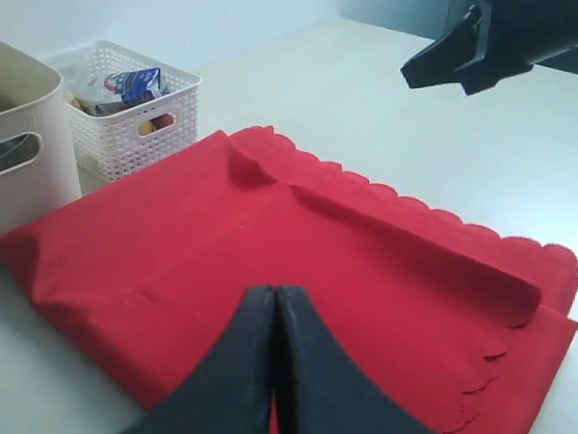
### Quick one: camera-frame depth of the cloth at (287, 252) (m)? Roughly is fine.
0.47

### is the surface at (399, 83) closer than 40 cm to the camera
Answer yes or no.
no

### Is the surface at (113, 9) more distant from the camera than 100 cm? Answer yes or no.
no

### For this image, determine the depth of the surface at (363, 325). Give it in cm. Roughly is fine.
41

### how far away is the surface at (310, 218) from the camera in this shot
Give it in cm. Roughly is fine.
51

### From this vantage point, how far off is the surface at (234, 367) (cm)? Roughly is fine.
8

